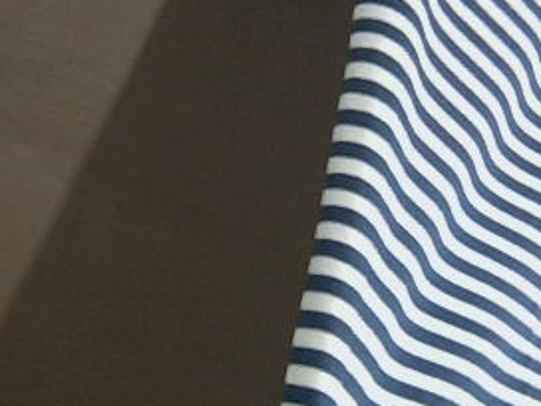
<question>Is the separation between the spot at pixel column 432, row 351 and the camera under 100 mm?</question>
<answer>Nope.</answer>
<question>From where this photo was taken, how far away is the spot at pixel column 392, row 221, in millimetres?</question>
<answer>The depth of the spot at pixel column 392, row 221 is 189 mm.</answer>
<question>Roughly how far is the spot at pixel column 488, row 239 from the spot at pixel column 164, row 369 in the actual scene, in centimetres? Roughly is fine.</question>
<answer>Straight-line distance, the spot at pixel column 488, row 239 to the spot at pixel column 164, row 369: 8 cm.</answer>
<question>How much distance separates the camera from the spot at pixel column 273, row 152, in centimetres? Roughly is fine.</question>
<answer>The range from the camera to the spot at pixel column 273, row 152 is 23 cm.</answer>
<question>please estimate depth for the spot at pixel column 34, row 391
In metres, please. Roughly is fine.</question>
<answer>The spot at pixel column 34, row 391 sits 0.22 m from the camera.</answer>
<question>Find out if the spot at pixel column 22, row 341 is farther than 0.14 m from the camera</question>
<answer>Yep.</answer>
